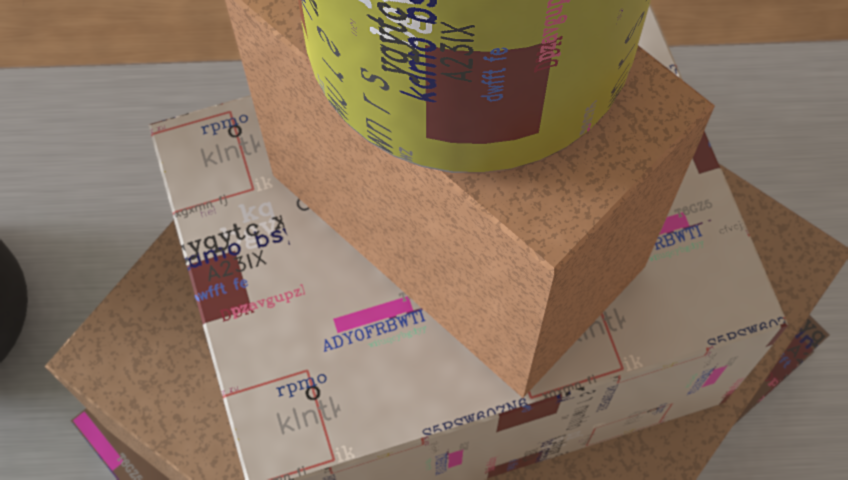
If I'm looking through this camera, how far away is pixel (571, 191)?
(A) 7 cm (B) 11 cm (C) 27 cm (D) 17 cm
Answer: (C) 27 cm
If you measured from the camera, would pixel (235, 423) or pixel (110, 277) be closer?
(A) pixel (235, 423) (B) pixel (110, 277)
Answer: (A) pixel (235, 423)
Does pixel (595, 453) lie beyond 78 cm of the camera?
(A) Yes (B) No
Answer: (B) No
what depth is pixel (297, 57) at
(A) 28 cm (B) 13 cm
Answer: (A) 28 cm
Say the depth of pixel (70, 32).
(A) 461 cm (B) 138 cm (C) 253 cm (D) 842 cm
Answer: (B) 138 cm
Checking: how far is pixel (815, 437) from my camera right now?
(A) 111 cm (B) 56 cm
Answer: (B) 56 cm
